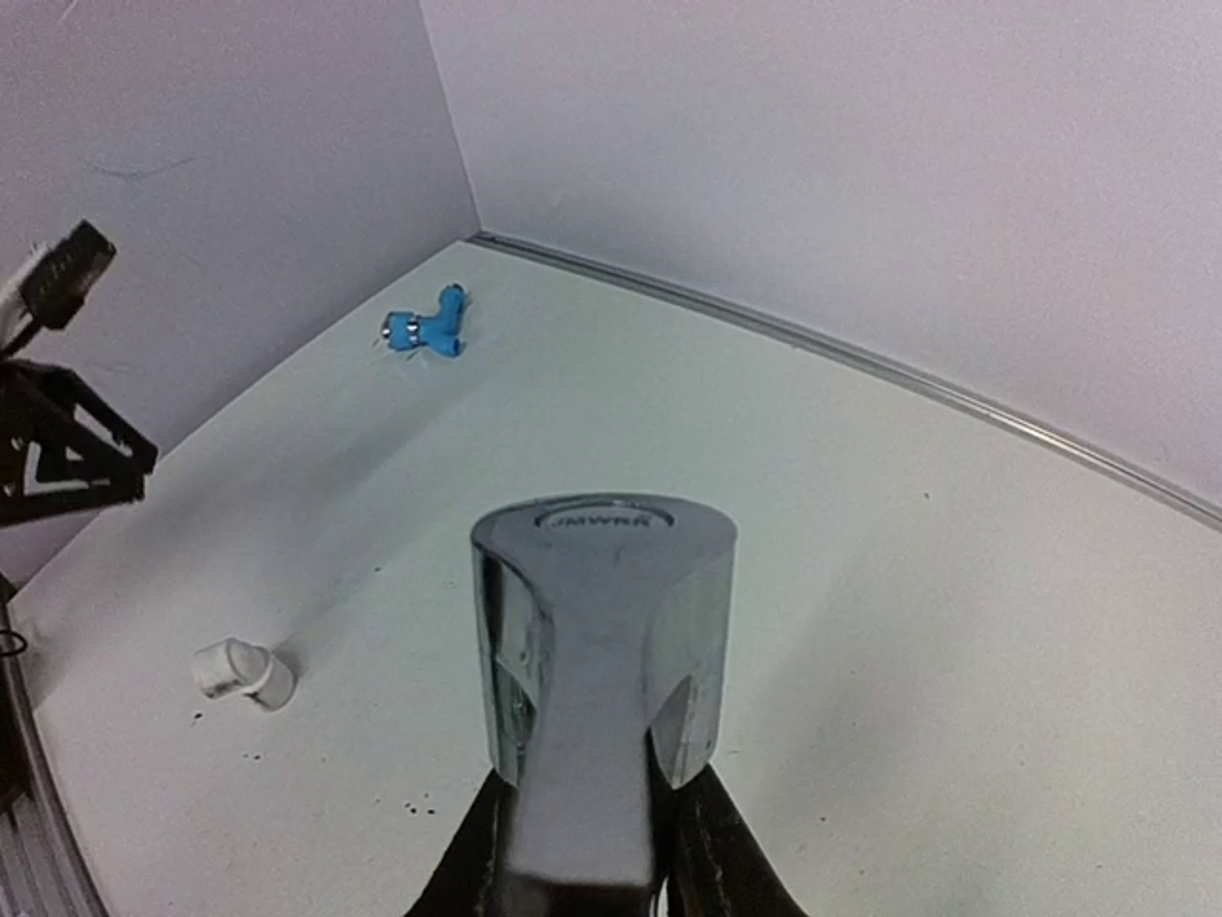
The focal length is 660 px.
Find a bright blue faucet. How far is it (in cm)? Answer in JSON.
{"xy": [430, 331], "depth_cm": 62.7}
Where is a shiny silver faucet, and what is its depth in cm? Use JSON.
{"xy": [602, 652], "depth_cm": 6.8}
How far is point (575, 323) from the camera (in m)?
0.633
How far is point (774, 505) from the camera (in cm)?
44.6
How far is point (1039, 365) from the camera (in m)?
0.445
